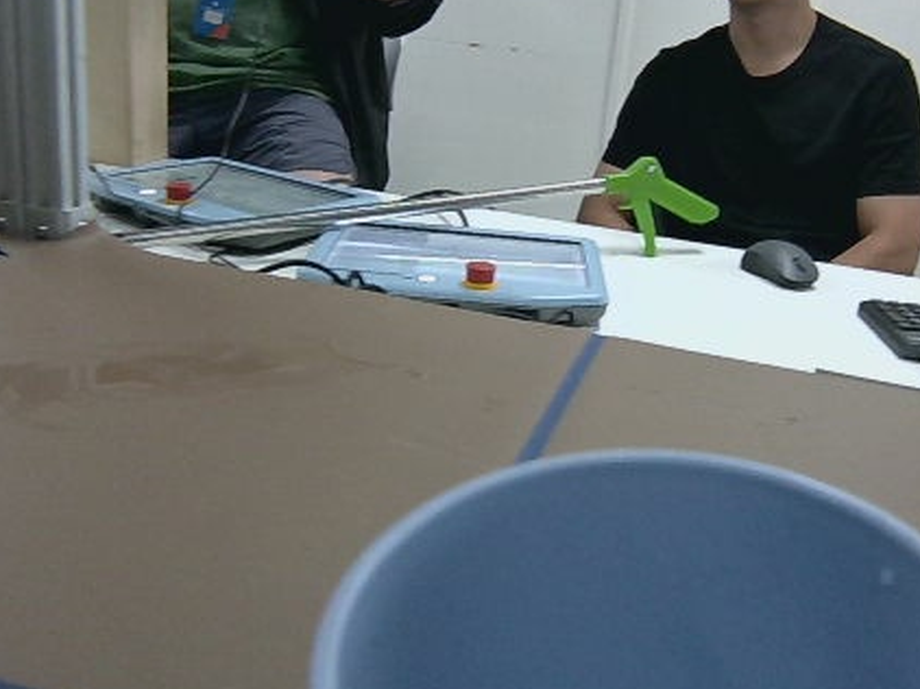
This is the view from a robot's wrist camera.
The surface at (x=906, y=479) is 0.0 inches above the table.
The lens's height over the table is 8.7 inches.
